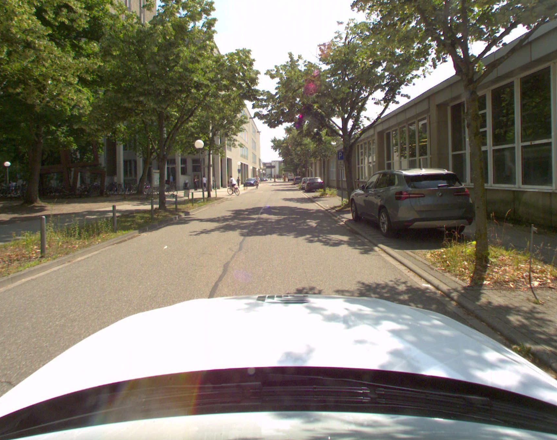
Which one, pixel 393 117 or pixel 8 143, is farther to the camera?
pixel 8 143

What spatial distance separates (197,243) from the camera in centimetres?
770

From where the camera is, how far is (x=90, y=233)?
8.55 meters

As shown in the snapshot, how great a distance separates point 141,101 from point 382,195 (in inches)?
384

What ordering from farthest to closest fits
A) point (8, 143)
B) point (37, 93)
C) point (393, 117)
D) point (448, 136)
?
point (8, 143), point (393, 117), point (448, 136), point (37, 93)

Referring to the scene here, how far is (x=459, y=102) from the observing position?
1119 cm

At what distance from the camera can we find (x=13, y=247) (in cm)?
688

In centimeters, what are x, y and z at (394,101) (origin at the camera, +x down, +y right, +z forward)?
(-434, 433, 1128)

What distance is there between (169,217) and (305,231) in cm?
619

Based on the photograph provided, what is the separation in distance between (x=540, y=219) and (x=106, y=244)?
35.4ft

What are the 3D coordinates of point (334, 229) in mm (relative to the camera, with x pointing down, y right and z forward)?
(242, 1617, 9310)

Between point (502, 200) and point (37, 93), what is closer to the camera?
point (37, 93)

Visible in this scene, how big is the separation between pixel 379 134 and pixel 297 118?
5.36 metres

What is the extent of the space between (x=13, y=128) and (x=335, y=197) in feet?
60.0

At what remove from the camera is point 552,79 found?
23.6 feet

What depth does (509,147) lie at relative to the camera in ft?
29.9

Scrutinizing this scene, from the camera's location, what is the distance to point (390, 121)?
55.1ft

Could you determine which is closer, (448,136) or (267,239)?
(267,239)

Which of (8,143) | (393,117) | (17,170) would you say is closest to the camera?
(393,117)

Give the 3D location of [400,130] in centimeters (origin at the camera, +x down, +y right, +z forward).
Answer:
(-566, 780, 1958)

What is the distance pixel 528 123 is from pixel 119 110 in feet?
48.0

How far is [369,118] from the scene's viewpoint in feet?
47.7

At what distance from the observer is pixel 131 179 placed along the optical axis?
48.4 meters
